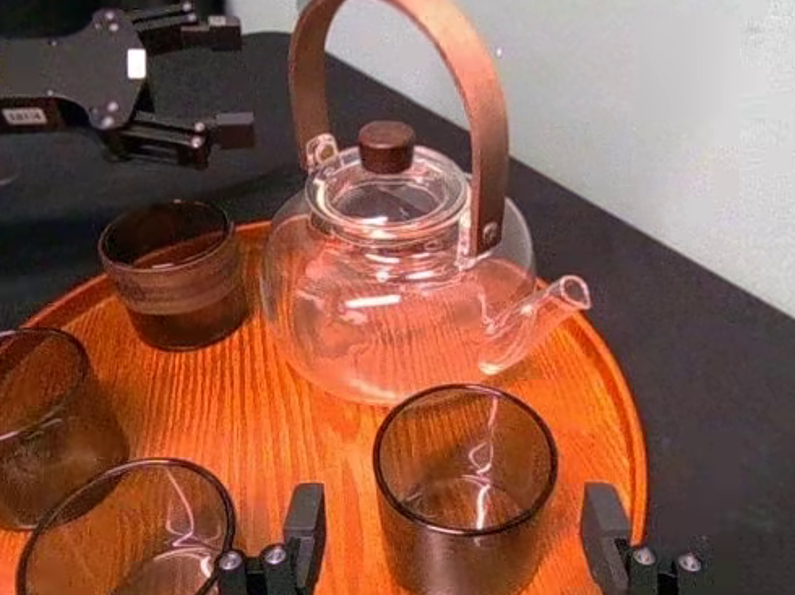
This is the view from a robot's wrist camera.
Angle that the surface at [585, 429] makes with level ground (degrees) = 1
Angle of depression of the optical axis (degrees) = 38
